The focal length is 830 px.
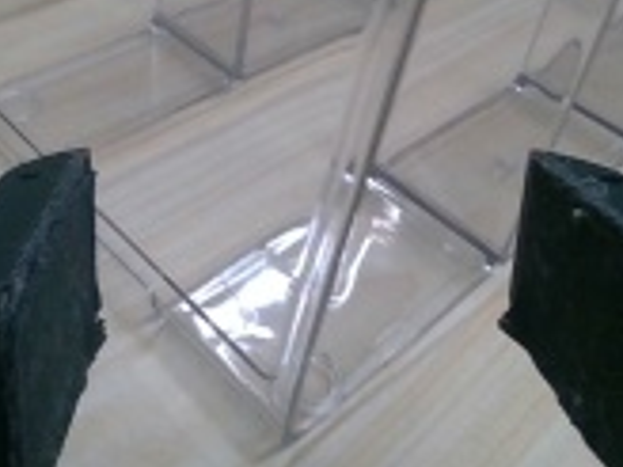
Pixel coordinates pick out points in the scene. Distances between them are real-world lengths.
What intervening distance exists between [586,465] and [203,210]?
11.3cm

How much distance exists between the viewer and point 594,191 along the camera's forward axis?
9.3cm

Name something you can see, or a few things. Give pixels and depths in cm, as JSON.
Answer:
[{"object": "organizer", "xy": [324, 81], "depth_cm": 27.9}]

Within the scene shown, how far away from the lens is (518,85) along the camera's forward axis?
296mm

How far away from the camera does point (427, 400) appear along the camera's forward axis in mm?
201

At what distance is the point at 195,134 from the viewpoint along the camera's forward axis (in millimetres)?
250

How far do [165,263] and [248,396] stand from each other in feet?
0.142

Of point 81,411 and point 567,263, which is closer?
point 567,263

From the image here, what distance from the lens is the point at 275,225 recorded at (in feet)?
0.755

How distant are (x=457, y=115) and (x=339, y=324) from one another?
101 millimetres

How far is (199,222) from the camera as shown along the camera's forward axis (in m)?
0.226

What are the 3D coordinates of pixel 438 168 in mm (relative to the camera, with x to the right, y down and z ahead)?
(38, -20, 258)

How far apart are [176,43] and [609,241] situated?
0.219m

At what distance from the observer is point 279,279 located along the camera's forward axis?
0.217 metres

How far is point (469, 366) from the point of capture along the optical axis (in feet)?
0.687

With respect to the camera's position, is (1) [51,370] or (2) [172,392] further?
(2) [172,392]

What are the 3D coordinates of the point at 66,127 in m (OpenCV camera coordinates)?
(-0.074, -0.032, 0.243)

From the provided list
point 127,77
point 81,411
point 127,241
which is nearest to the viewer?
point 81,411
